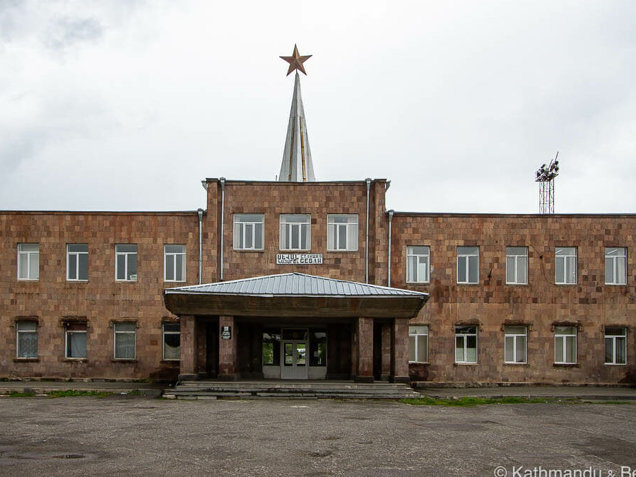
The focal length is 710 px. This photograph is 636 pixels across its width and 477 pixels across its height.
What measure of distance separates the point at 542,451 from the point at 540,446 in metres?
0.52

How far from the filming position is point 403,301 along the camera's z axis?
25.6 m

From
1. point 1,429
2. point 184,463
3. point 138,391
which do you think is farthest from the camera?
point 138,391

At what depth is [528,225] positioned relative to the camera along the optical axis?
97.7 ft

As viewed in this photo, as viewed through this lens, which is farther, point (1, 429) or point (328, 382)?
point (328, 382)

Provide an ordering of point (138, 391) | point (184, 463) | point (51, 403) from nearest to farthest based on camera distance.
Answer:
point (184, 463) < point (51, 403) < point (138, 391)

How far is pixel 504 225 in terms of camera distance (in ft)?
97.6

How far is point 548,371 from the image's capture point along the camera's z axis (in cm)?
2936

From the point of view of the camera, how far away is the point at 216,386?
80.0 feet

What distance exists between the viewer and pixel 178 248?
29572 mm

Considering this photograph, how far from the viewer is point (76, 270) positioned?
29.4 m

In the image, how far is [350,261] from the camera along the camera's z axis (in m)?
29.3

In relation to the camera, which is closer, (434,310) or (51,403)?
(51,403)

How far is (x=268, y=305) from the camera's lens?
25711 millimetres

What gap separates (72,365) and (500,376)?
1761 cm

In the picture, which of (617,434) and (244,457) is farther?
(617,434)

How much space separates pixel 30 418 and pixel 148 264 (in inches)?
487

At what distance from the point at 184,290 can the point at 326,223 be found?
286 inches

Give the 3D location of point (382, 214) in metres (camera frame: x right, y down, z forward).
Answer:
(2.65, -0.98, 29.18)

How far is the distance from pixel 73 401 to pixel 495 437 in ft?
45.7

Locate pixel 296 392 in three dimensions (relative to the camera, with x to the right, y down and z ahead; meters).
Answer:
(-0.73, 5.23, 24.10)

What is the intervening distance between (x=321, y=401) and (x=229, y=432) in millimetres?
8174

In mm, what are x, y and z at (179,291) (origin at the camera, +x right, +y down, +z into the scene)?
(-4850, 1851, 24659)
